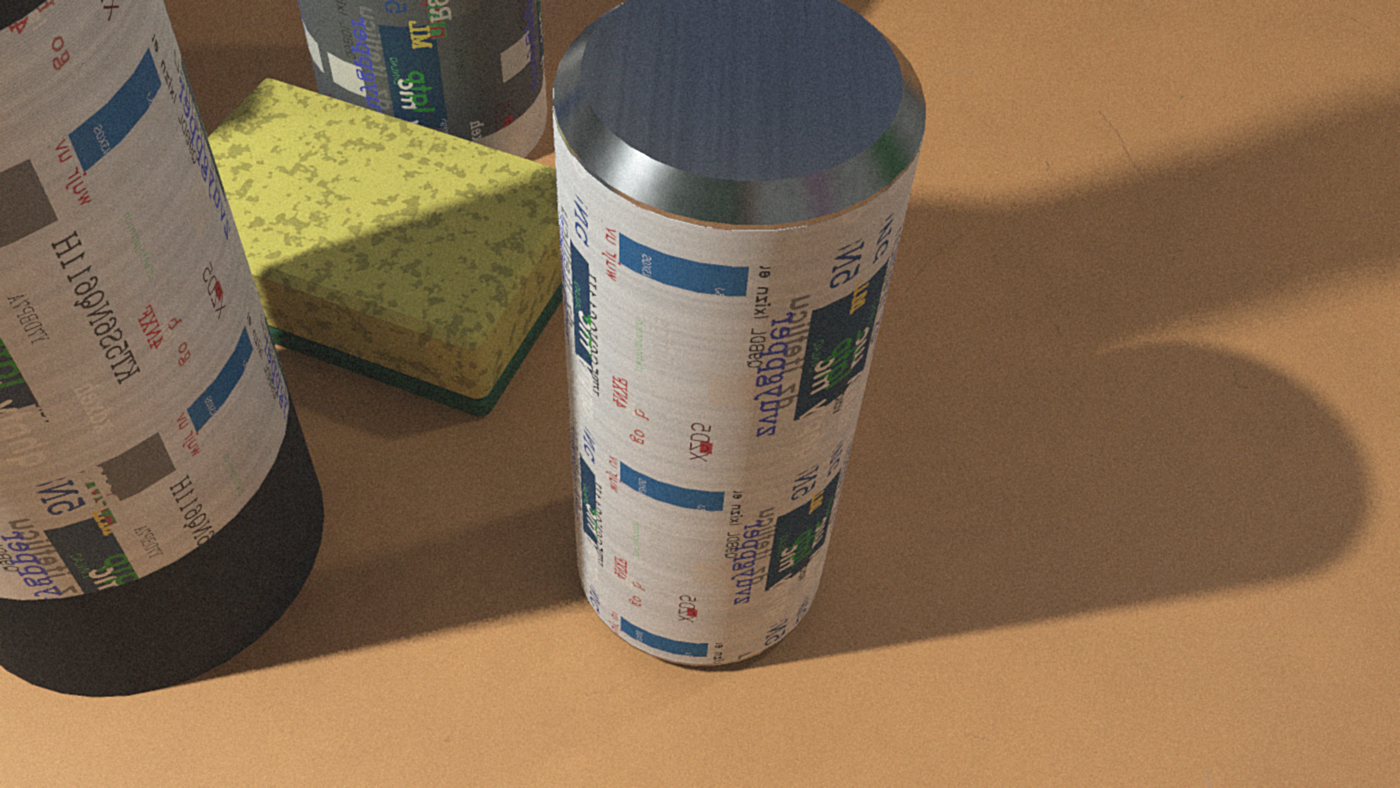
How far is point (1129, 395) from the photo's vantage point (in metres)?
0.324

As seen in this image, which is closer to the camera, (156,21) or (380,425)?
(156,21)

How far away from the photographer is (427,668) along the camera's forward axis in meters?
0.270

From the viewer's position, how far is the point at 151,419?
212 millimetres

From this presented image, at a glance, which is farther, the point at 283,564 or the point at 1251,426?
the point at 1251,426

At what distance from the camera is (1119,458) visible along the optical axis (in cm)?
31.2

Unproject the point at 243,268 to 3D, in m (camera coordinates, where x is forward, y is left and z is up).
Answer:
(0.230, 0.080, 0.022)

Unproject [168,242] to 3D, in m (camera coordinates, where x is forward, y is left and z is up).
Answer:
(0.198, 0.080, 0.023)

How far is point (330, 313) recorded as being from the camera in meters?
0.300

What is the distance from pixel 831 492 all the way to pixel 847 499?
0.205ft

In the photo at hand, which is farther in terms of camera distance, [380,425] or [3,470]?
[380,425]

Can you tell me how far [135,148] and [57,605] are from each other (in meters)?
0.095

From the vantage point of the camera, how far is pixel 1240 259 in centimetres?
35.5

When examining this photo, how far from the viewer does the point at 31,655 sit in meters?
0.250

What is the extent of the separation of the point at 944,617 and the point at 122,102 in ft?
0.622

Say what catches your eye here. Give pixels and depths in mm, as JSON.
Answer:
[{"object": "sponge", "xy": [391, 243], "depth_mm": 306}]

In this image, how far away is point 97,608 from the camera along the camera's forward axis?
237 mm

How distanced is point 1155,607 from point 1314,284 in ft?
0.387
